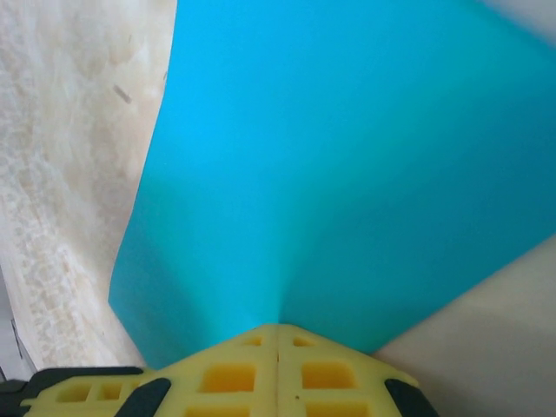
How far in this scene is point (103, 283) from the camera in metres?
0.192

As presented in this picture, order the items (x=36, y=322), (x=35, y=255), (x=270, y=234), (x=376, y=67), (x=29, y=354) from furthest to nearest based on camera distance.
(x=29, y=354)
(x=36, y=322)
(x=35, y=255)
(x=270, y=234)
(x=376, y=67)

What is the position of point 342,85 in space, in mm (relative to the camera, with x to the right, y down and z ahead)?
(12, -25, 66)

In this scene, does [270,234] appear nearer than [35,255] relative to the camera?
Yes

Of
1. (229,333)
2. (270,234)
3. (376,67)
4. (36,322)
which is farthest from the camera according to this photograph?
(36,322)

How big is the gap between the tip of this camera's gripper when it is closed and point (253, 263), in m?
0.022

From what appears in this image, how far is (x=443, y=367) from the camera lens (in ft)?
0.212

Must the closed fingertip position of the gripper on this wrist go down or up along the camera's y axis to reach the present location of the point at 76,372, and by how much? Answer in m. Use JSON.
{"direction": "down", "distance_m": 0.033}

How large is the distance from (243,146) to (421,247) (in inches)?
1.96

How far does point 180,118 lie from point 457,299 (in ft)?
0.292

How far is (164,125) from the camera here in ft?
0.371

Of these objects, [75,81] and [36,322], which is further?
[36,322]

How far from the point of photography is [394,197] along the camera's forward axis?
0.209 ft

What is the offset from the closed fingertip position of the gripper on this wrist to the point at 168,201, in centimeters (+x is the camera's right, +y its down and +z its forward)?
(-4.0, -3.9, 2.8)

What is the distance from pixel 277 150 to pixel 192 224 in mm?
47

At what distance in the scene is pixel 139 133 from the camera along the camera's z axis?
126 millimetres

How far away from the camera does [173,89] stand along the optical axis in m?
0.106

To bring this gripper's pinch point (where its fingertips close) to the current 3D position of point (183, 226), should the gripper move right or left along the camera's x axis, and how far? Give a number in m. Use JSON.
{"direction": "left", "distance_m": 0.033}

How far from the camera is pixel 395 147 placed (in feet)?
0.201

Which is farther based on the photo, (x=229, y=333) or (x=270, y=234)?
(x=229, y=333)

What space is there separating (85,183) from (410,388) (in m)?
0.176

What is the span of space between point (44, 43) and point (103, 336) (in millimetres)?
171

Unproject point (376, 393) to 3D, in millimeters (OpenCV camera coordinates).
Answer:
(17, 31, 59)

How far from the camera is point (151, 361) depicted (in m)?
0.167

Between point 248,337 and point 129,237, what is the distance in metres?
0.096

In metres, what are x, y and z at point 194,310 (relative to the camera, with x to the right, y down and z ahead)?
(-0.031, 0.036, 0.126)

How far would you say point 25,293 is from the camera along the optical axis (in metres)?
0.396
